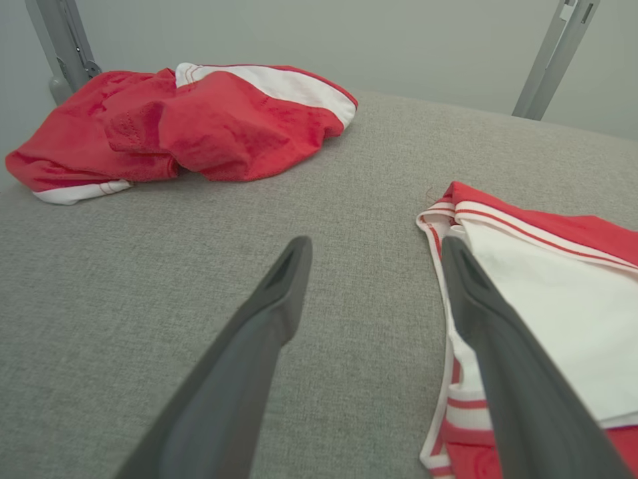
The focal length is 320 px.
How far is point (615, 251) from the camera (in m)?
0.204
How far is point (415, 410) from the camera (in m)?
0.154
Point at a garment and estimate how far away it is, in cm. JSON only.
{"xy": [231, 122], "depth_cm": 22.3}
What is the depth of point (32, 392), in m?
0.138
